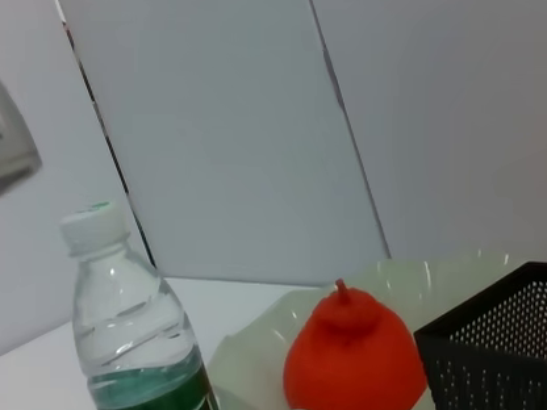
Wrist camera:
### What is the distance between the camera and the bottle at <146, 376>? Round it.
40 centimetres

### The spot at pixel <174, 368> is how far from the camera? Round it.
41 centimetres

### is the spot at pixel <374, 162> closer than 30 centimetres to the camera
No

